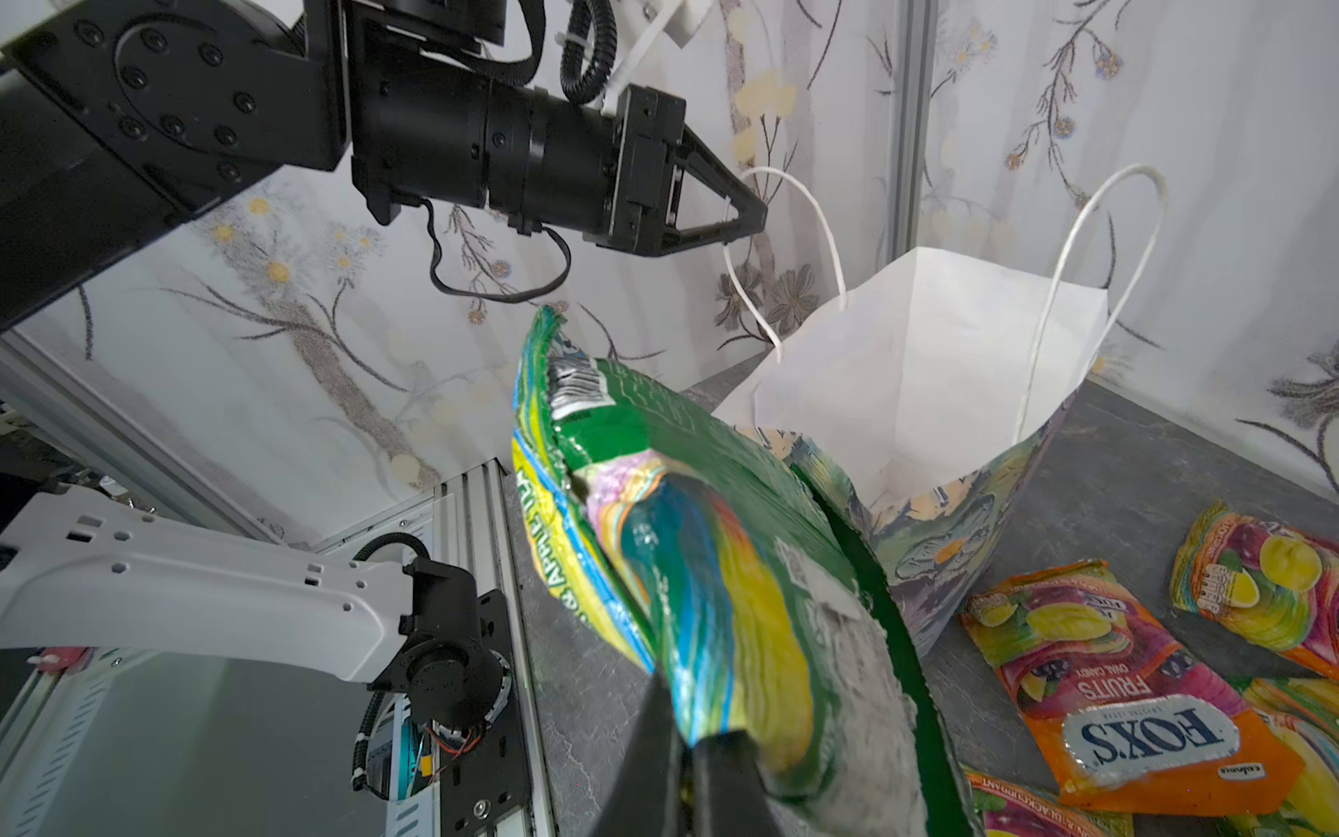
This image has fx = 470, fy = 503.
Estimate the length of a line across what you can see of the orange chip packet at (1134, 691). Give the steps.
Physical size ≈ 12.8 cm
Edge pixels: (1054, 773), (1181, 645)
Apparent size = sqrt((1181 - 1054)^2 + (773 - 645)^2) = 180 px
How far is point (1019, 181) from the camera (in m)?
0.595
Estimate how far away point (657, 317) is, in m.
0.680
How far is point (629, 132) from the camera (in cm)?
21.1
